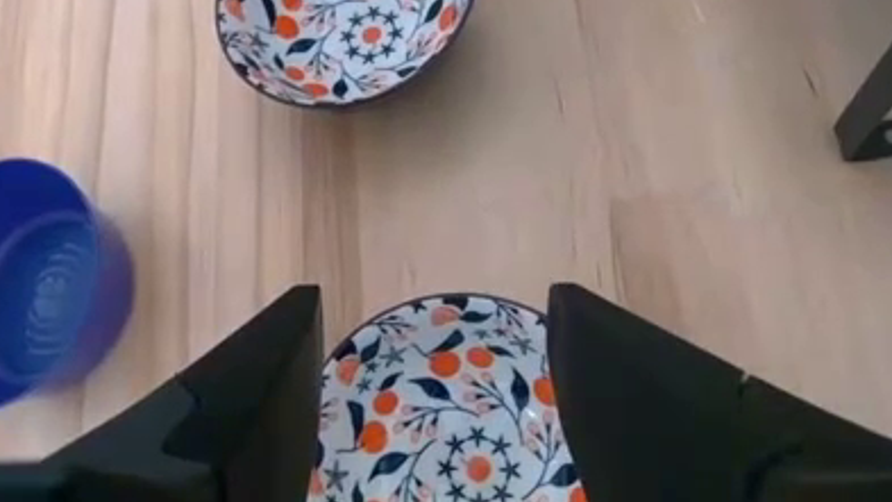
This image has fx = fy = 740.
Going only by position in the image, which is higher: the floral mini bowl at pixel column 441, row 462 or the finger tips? the finger tips
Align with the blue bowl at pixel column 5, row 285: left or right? left
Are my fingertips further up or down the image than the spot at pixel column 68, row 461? up
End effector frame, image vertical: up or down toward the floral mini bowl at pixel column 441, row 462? down
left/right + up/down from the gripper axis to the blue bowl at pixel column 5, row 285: left 206 millimetres and down 121 millimetres
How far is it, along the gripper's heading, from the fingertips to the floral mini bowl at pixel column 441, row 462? approx. 139 millimetres
